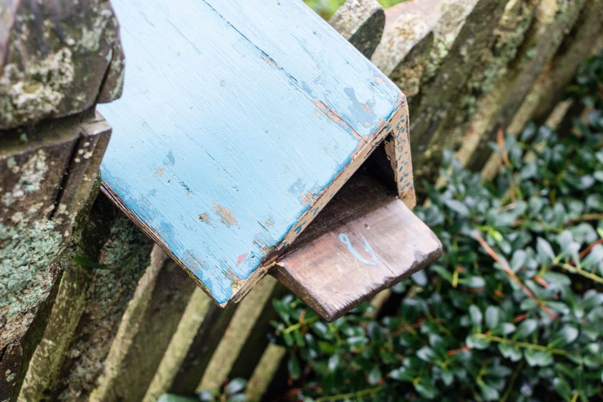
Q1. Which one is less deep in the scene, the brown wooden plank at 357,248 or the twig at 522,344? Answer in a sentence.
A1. The brown wooden plank at 357,248 and the twig at 522,344 differ in depth, and the closer of them is the brown wooden plank.

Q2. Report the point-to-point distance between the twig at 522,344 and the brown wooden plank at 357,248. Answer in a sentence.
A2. From the twig at 522,344 to the brown wooden plank at 357,248 it is 34.6 cm.

